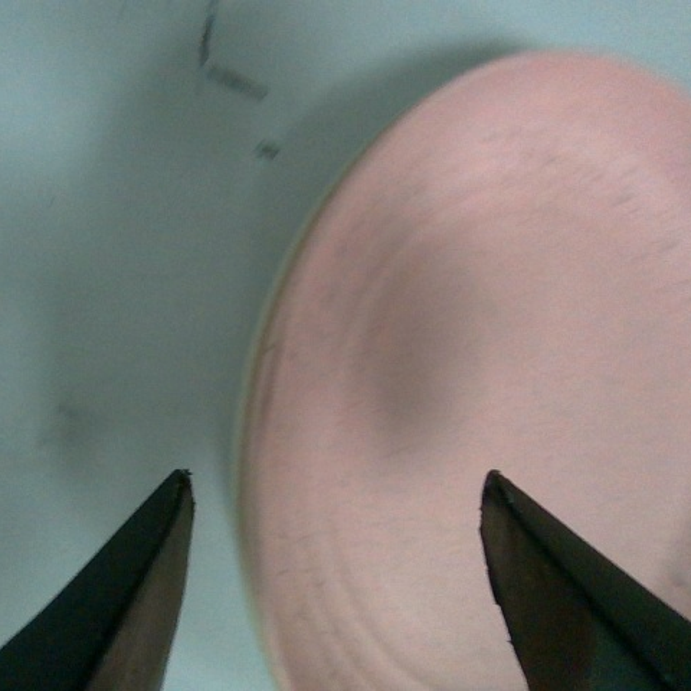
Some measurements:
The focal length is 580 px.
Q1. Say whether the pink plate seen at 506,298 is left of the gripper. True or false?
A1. False.

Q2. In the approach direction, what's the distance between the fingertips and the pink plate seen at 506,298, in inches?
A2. 3.4

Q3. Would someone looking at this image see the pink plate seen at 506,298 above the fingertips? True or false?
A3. True.

